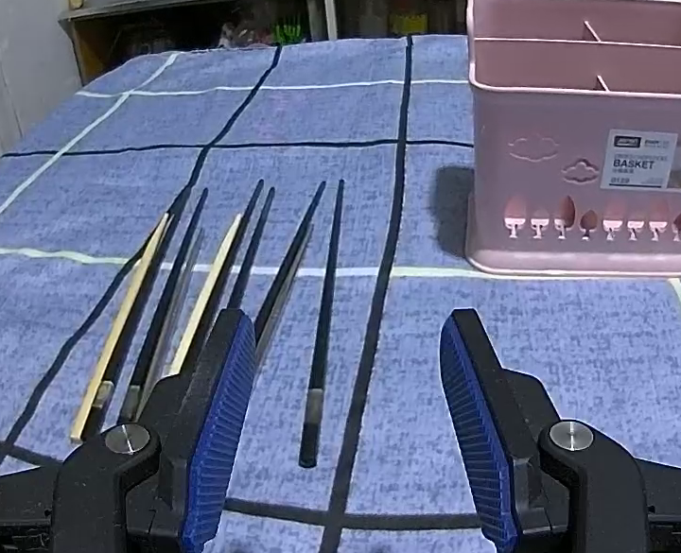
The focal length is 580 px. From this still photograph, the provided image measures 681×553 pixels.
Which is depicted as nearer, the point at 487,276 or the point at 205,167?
the point at 487,276

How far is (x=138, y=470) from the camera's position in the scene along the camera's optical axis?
76mm

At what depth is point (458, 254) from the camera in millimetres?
338

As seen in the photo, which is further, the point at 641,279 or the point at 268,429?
the point at 641,279

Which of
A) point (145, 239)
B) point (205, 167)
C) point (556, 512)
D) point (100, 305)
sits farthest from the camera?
point (205, 167)

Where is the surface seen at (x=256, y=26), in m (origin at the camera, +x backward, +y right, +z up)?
(-1.381, -0.217, 0.631)

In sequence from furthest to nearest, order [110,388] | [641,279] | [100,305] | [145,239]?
[145,239]
[100,305]
[641,279]
[110,388]

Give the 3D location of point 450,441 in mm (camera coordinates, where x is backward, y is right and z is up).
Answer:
(-237, 46, -71)

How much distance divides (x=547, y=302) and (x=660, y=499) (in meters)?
0.234

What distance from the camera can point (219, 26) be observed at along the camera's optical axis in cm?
145.6

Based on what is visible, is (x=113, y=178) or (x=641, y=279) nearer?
(x=641, y=279)

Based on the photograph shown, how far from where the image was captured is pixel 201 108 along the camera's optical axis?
0.568 m

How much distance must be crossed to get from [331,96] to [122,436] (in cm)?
51.9

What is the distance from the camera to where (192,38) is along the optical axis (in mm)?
1492

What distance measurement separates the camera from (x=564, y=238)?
1.002ft

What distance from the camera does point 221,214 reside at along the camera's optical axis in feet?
1.312

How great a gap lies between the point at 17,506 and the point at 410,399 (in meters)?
0.202

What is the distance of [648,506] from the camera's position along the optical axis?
0.071 meters

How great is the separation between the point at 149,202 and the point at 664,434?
1.213ft

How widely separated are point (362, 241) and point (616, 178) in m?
0.155

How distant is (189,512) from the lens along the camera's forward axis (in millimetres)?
73

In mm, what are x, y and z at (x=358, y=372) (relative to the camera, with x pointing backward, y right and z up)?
(-275, 9, -46)

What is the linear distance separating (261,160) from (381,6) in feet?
4.191
